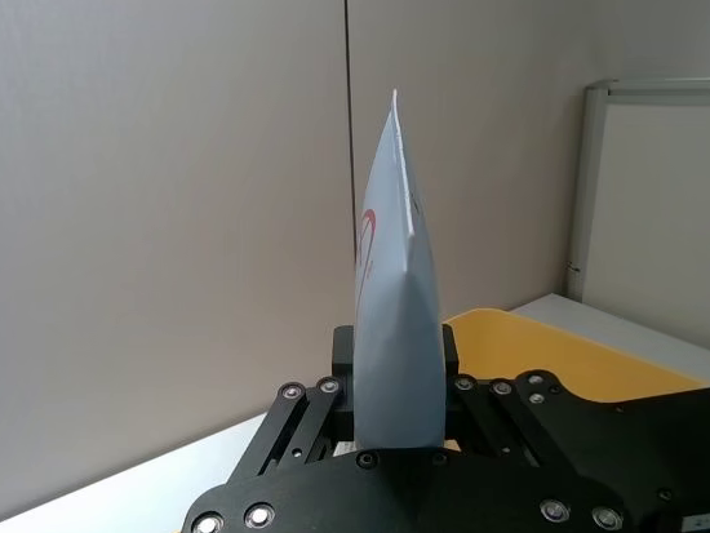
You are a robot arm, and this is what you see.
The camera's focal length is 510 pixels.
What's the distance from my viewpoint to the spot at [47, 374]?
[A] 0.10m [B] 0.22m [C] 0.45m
[C] 0.45m
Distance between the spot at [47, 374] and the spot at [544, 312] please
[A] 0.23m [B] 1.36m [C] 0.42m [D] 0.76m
[D] 0.76m
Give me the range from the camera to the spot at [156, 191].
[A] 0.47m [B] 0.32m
[A] 0.47m
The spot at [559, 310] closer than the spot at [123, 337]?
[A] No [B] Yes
[A] No
